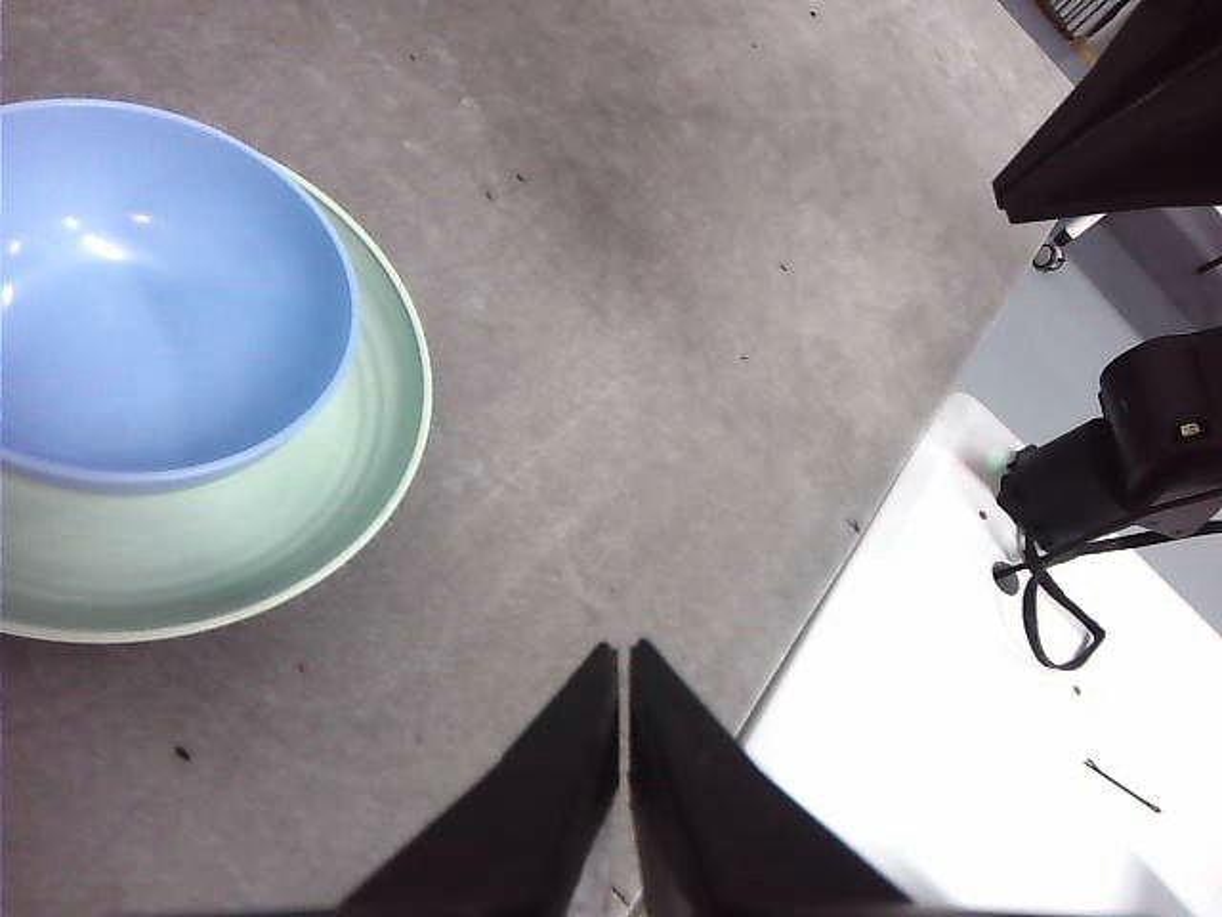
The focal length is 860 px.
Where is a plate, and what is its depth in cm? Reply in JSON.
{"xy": [104, 568], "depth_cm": 25.1}
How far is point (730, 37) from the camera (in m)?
0.584
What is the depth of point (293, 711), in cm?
29.2
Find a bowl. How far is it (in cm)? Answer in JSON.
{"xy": [180, 287], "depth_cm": 29.0}
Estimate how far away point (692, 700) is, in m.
0.101
